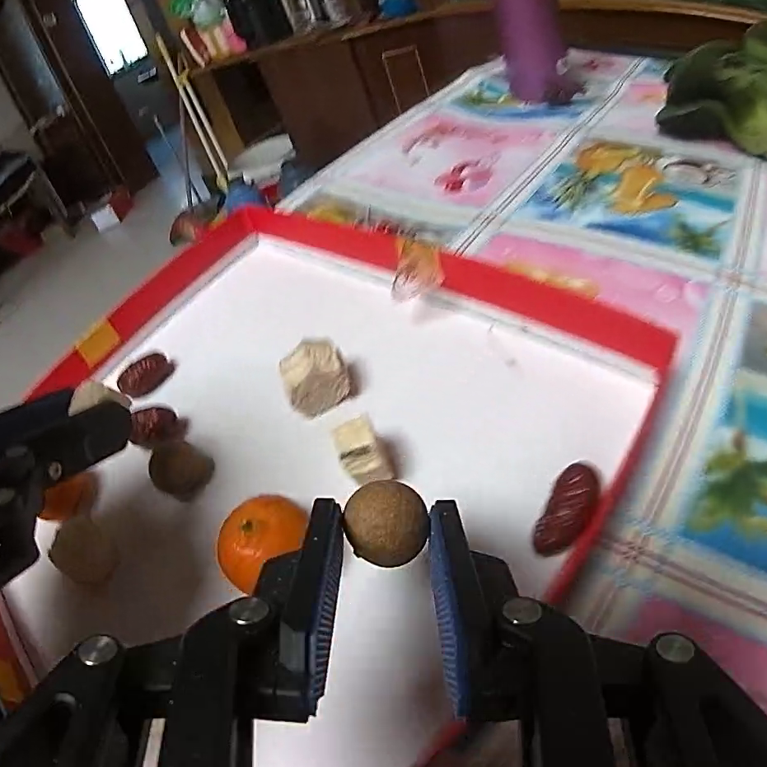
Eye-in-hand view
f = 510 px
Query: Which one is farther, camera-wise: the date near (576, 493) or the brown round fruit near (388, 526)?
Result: date
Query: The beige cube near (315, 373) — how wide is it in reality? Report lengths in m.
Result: 0.024
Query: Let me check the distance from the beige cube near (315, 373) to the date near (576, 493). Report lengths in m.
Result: 0.101
